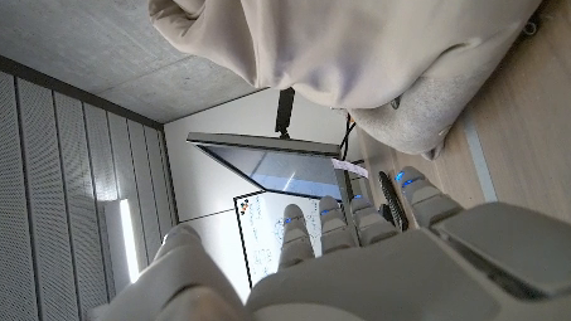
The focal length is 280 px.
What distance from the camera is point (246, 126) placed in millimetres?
2438

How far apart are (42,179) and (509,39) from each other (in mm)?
1851

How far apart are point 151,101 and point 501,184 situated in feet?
7.681

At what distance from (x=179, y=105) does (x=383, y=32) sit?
239.5cm

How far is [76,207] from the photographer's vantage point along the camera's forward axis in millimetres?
1514

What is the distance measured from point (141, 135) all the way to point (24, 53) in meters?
0.935

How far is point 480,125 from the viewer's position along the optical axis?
0.236m

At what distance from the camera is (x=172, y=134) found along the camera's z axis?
101.52 inches

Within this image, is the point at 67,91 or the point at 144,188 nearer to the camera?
the point at 67,91

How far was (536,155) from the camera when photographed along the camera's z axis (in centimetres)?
18.1

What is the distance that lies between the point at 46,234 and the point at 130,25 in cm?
107.7

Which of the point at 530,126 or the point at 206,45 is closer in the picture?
the point at 530,126

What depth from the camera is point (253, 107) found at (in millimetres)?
2452

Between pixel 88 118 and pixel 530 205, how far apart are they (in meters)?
2.158

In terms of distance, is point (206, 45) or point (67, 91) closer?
point (206, 45)

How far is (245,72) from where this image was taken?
0.938 ft

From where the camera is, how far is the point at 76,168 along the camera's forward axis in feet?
5.170

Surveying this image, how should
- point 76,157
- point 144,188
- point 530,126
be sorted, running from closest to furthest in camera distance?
point 530,126
point 76,157
point 144,188

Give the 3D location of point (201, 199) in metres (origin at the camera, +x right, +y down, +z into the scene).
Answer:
(-0.767, 0.327, 2.440)

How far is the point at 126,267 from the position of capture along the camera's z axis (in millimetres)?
1642

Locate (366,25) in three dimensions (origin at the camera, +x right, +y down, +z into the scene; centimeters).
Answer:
(5.3, -8.3, 19.9)

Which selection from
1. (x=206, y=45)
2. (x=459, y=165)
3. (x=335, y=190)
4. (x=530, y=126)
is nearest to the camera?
(x=530, y=126)

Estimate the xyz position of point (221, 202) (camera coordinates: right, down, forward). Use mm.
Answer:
(-572, 339, 2393)
